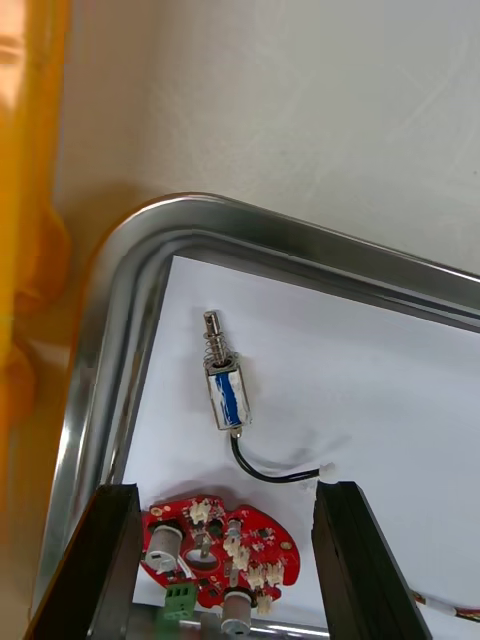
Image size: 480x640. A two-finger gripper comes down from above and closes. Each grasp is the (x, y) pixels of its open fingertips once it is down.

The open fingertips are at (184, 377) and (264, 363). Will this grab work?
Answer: Yes

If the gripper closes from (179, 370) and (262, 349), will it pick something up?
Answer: Yes

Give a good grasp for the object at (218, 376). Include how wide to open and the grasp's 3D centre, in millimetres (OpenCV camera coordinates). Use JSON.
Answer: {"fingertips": [[181, 375], [264, 358]], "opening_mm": 38, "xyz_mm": [-4, 25, 176]}

